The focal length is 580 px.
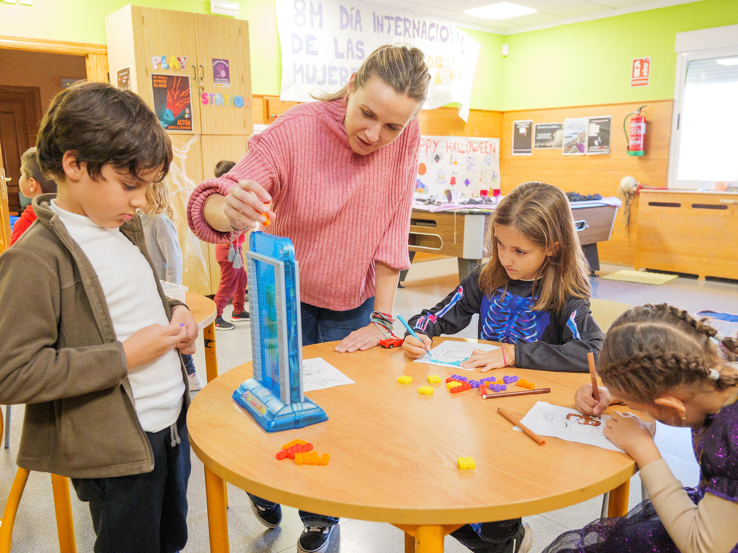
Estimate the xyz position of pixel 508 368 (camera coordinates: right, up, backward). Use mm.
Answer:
(317, -208, -1310)

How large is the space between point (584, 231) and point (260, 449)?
4.33 m

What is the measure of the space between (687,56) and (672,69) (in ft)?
0.53

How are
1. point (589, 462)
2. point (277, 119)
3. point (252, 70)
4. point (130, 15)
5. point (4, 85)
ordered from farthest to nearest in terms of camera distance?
point (4, 85), point (252, 70), point (130, 15), point (277, 119), point (589, 462)

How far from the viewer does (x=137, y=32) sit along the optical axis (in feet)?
12.9

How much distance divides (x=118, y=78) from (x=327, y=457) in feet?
13.6

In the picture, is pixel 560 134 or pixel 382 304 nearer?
pixel 382 304

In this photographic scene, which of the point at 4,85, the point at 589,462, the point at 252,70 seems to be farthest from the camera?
the point at 4,85

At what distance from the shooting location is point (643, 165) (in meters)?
6.12

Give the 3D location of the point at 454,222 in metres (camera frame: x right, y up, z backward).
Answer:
(0.63, 0.40, -4.24)

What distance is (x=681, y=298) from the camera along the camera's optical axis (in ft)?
15.2

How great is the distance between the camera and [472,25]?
676 cm

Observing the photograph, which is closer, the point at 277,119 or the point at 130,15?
the point at 277,119

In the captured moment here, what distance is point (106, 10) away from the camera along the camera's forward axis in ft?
13.9

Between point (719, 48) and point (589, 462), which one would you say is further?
point (719, 48)

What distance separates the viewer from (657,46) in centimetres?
592

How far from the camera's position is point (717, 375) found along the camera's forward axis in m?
0.90

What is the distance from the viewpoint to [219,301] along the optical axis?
4023 mm

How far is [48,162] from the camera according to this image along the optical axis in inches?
36.2

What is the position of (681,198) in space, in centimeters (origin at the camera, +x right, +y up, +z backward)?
(292, 73, -540)

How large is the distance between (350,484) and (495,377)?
523 millimetres

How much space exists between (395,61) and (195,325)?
2.28ft

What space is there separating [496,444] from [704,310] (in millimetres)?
3982
